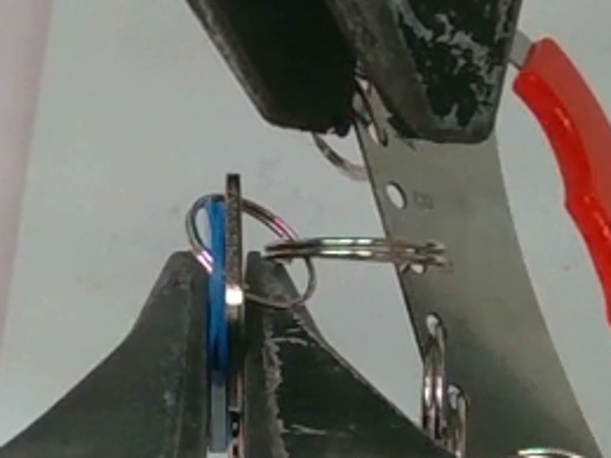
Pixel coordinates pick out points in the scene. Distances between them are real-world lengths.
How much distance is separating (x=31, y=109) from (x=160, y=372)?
2.272ft

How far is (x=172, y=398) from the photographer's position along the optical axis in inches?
3.54

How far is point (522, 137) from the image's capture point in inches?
17.21

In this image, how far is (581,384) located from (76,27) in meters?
0.46

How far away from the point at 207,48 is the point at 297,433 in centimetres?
53.9

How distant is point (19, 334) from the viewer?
72.8cm

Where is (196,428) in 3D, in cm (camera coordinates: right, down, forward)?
(-0.9, 1.6, 8.5)

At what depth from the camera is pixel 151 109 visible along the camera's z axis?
2.090ft

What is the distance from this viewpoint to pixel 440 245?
14.8 cm

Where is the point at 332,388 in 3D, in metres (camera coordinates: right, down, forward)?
(0.002, 0.014, 0.093)

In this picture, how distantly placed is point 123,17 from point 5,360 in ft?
0.88

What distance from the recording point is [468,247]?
0.15 m

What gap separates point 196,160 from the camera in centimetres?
59.9

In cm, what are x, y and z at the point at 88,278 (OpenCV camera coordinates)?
(-14.6, 3.2, 67.0)

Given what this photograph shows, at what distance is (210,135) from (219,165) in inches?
0.91

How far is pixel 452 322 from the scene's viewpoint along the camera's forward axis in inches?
5.89

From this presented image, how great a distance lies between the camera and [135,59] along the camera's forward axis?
658 millimetres

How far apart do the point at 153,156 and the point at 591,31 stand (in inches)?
11.99
